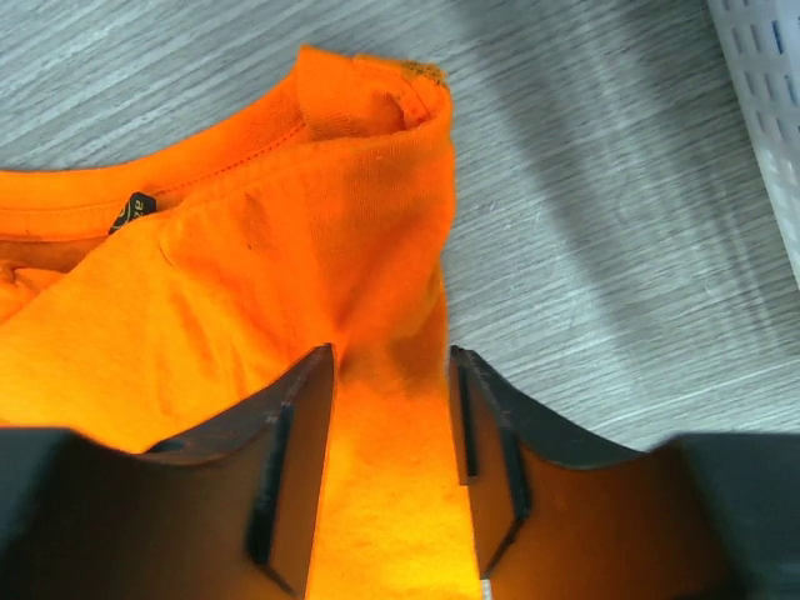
1. Which horizontal direction in the frame leads the orange cloth at x=295, y=234 to the white basket at x=759, y=30?
Right.
2. As seen in the frame, should the orange cloth at x=295, y=234 be carried up or down to reach the white basket at x=759, y=30?
Up.
